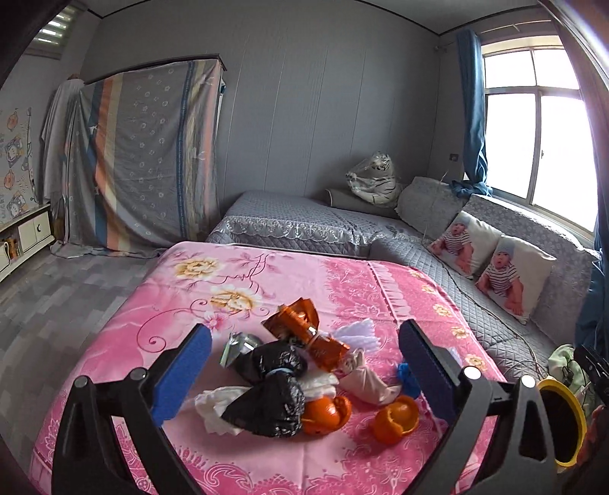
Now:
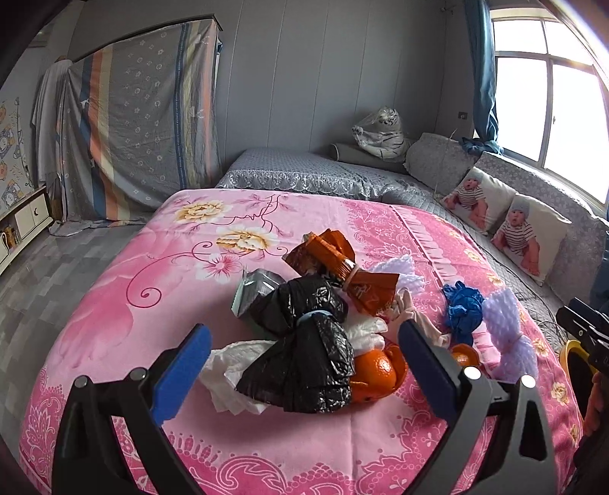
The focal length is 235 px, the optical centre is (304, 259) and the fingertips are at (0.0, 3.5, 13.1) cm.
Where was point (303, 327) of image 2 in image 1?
[269, 380]
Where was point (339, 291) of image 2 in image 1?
[302, 352]
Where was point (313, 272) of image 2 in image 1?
[284, 336]
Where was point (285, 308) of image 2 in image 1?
[257, 366]
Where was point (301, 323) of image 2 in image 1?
[268, 376]
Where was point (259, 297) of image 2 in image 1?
[241, 355]
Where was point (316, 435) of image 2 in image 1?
[278, 454]
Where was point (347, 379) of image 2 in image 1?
[296, 417]
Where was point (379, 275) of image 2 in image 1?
[330, 344]
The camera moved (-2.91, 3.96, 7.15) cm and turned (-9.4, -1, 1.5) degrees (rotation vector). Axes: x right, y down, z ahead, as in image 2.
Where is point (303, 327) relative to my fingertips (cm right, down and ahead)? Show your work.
Match in image 1: (269, 380)
Lens distortion: too large to triangulate
Estimated depth ≈ 16.6 cm
Right of the camera ≈ -0.1 cm
Down from the camera ≈ 5.0 cm
Offset = (right, down, depth) - fingertips = (-0.1, 5.0, 16.6) - (0.0, 3.5, 13.1) = (-0.1, 1.5, 3.5) cm
Between the fingers? no
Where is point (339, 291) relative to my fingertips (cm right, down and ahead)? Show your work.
Match in image 1: (302, 352)
Lens distortion: small
Without the rotation = (302, 352) rotated by (9.4, 1, -1.5) degrees = (308, 310)
Disparity in x = 308 - 339 = -31 px
Pixels from centre = 308 - 304 = 4 px
Depth = (focal length * move right - pixels from centre * move ahead) / disparity = (235 * (-2.91) - 4 * 7.15) / (-31) = (-683.85 - 28.6) / (-31) = -712.45 / (-31) = 23.0 cm
Right of the camera = (x - centre x) * depth / focal length = (339 - 304) * 23.0 / 235 = 3.4 cm
Down from the camera = (y - centre y) * depth / focal length = (291 - 259) * 23.0 / 235 = 3.1 cm
Offset = (right, down, depth) - fingertips = (3.4, 3.1, 23.0) - (0.0, 3.5, 13.1) = (3.4, -0.4, 9.9) cm
Between the fingers? no
